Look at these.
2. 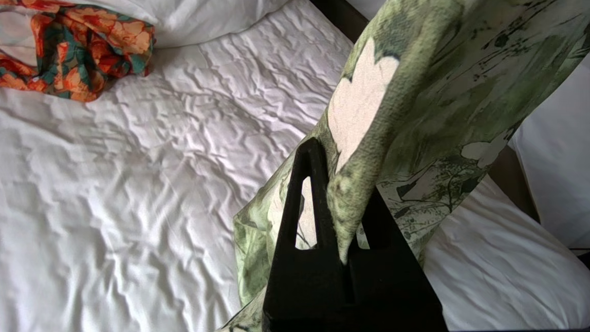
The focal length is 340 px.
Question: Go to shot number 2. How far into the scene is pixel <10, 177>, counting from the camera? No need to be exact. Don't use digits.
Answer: Fifty-eight centimetres

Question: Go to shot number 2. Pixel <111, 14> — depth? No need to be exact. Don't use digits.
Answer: Seventy-five centimetres

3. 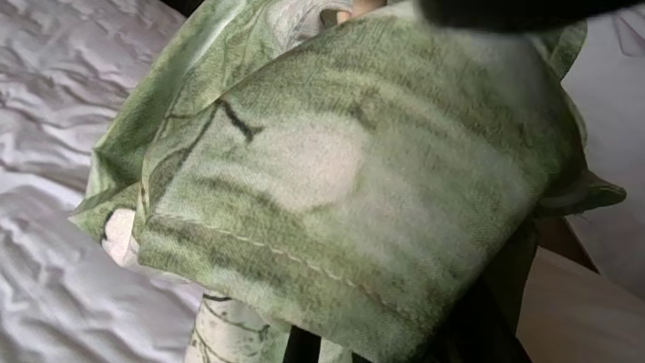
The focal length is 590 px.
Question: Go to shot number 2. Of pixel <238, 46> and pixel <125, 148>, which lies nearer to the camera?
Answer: Pixel <125, 148>

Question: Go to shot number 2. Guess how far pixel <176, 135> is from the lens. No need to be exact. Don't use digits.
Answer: Seventy centimetres

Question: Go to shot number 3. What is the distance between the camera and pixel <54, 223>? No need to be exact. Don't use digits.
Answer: Fifty-six centimetres

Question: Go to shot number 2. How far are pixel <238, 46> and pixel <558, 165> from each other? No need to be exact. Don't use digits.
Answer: One hundred ten centimetres

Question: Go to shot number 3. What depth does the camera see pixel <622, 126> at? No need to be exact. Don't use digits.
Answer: One hundred five centimetres

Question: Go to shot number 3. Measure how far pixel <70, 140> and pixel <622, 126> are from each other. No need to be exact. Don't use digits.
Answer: Ninety-one centimetres

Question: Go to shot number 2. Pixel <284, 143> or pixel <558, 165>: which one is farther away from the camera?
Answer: Pixel <558, 165>

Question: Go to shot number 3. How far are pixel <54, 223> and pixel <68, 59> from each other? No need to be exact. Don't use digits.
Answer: Thirty-one centimetres

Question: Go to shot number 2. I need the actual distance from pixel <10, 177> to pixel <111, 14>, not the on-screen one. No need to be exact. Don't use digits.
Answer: Forty-one centimetres

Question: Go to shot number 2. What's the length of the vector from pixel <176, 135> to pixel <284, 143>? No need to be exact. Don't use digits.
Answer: Twenty-four centimetres

